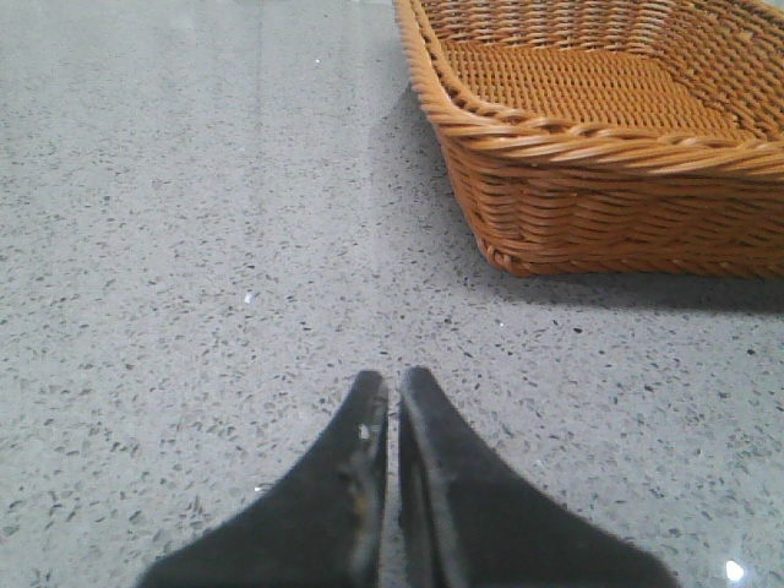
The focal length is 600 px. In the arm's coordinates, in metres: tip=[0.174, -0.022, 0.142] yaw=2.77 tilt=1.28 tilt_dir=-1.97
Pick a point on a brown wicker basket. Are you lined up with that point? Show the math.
Brown wicker basket: at (613, 184)
Spot straight below the gripper: (369, 543)
Offset right in the picture ≈ 0.066 m
Offset up in the picture ≈ 0.088 m
Picture right, in the arm's axes = (cos(yaw), sin(yaw)) = (cos(2.77), sin(2.77)) = (-0.932, 0.363)
Picture up, in the arm's axes = (-sin(yaw), cos(yaw)) = (-0.363, -0.932)
Move = offset right × picture right + offset up × picture up = 0.066 × (-0.932, 0.363) + 0.088 × (-0.363, -0.932) = (-0.093, -0.058) m
Target = tip + move = (0.174, -0.022) + (-0.093, -0.058) = (0.081, -0.080) m
Distance to move = √((-0.093)² + (-0.058)²) = 0.110 m
Lined up (within 0.02 m)? 0.110 ≥ 0.02, so no
